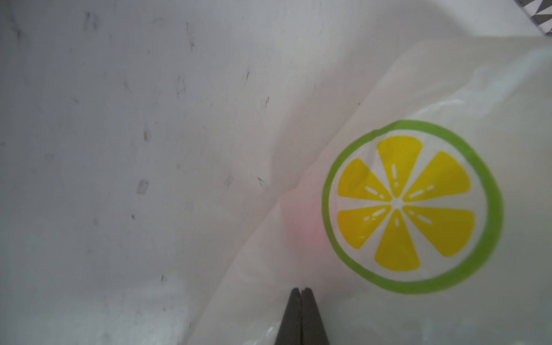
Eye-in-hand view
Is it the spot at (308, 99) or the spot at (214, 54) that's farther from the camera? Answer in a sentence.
The spot at (308, 99) is the farther one.
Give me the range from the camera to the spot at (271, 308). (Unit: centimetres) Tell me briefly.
10.9 centimeters or so.
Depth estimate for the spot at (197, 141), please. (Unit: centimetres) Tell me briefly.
Roughly 9.9 centimeters.
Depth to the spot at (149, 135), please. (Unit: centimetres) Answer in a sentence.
Its depth is about 9.1 centimeters.
